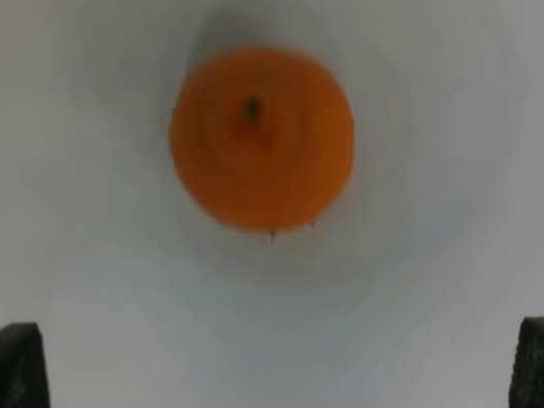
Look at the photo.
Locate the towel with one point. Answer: I can't spot any towel.
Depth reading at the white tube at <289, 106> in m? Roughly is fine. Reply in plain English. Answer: This photo doesn't show any white tube.
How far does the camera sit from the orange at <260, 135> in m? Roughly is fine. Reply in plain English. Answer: It's 0.24 metres away.
